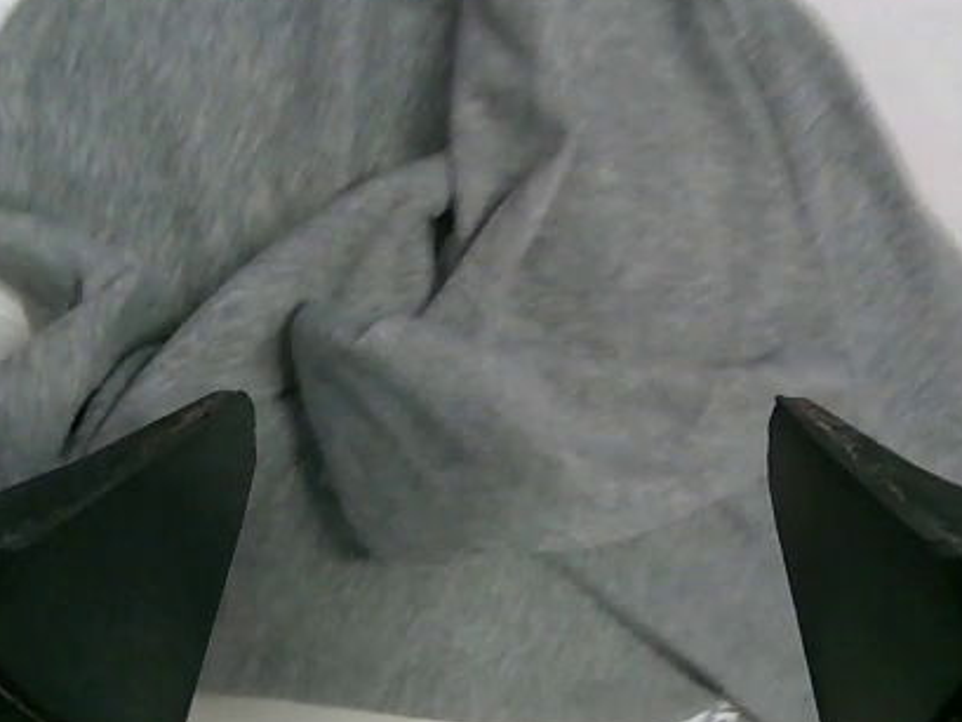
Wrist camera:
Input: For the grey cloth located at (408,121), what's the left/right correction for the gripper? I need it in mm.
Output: left: 29mm
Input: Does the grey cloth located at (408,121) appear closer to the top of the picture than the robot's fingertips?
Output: yes
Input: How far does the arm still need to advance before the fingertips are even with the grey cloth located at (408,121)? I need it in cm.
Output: 10.6cm
